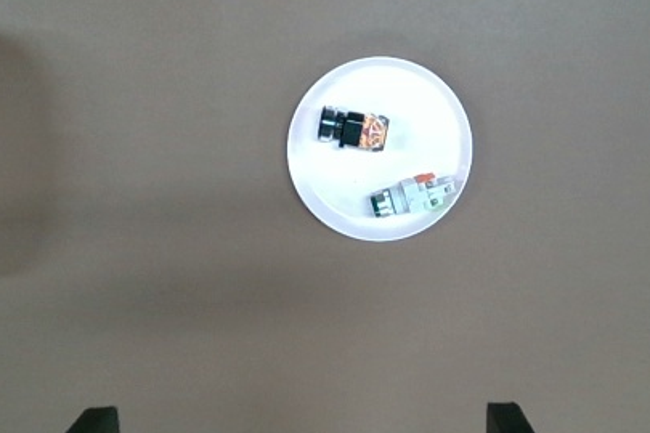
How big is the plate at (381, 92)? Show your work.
True size ≈ 18.8 cm
Opposite edges: (286, 149), (472, 149)
Apparent size = 472 - 286 = 186 px
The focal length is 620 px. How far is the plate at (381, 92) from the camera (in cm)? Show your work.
Depth = focal length × true size / apparent size = 620 × 18.8 / 186 = 62.7 cm
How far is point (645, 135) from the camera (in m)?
0.63
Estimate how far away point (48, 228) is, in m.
0.66
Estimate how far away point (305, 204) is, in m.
0.63
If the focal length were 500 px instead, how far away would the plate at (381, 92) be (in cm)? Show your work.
Depth = focal length × true size / apparent size = 500 × 18.8 / 186 = 50.5 cm
